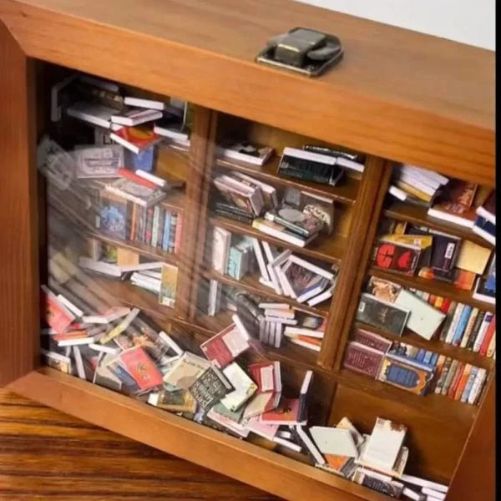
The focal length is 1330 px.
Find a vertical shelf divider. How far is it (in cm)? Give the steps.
Pixel: (194, 206)
Opposite edges: (183, 318), (204, 108)
Size in the image = √((204 − 183)² + (318 − 108)²) = 211 px
Real size ≈ 6.5 cm
Distance from the camera = focal length × real size / size in the image = 1330 × 6.5 / 211 = 41.0 cm
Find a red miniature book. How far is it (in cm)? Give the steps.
Pixel: (141, 368)
Opposite edges: (125, 351), (157, 386)
Size in the image = √((157 − 125)² + (386 − 351)²) = 47 px
Real size ≈ 1.6 cm
Distance from the camera = focal length × real size / size in the image = 1330 × 1.6 / 47 = 45.3 cm
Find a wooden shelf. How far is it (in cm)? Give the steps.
Pixel: (280, 179)
Opposite edges: (215, 161), (356, 194)
Size in the image = √((356 − 215)² + (194 − 161)²) = 145 px
Real size ≈ 4.3 cm
Distance from the camera = focal length × real size / size in the image = 1330 × 4.3 / 145 = 39.4 cm
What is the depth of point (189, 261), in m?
0.423
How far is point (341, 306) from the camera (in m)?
0.405
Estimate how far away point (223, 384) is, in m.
0.432
